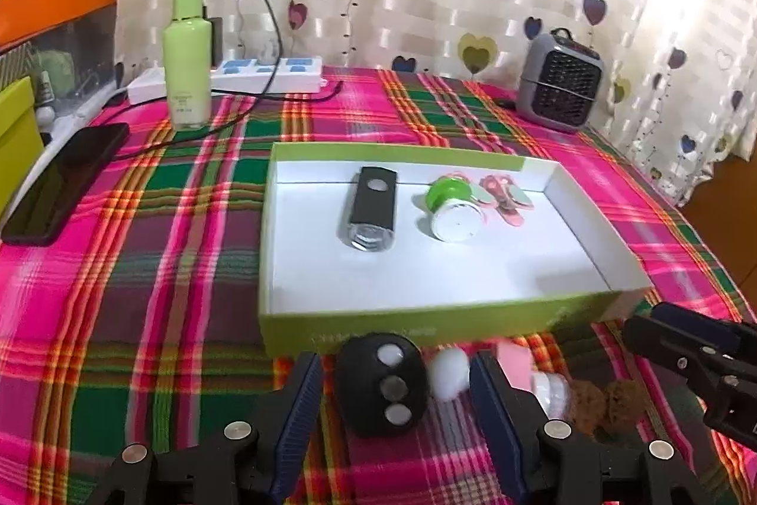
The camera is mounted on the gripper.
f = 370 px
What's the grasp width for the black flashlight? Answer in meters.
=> 0.027
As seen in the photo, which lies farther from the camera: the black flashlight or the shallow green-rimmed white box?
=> shallow green-rimmed white box
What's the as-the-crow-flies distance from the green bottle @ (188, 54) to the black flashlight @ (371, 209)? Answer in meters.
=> 0.231
